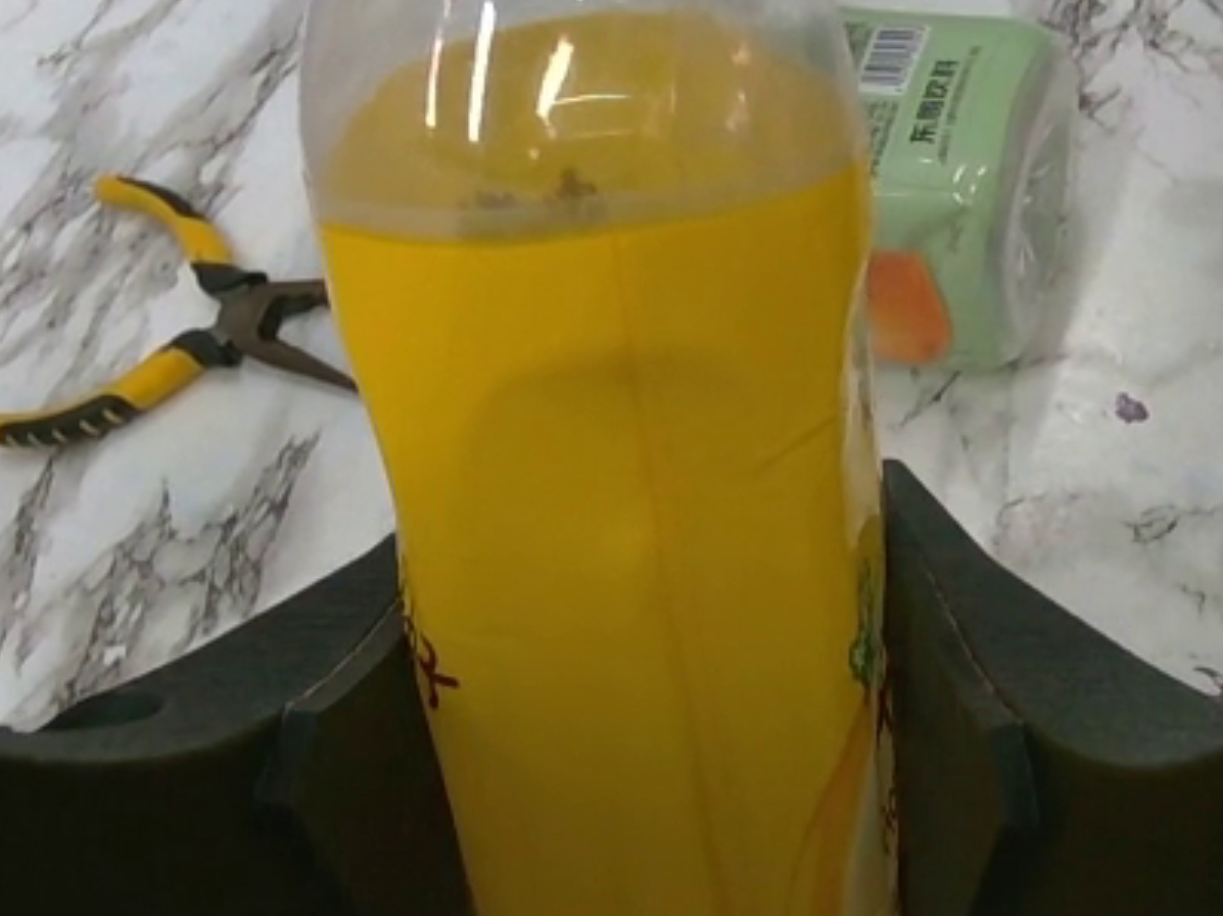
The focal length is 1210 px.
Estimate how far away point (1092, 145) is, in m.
0.37
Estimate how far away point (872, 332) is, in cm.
32.3
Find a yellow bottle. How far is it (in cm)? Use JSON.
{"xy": [632, 507], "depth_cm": 8.3}
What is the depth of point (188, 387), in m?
0.42
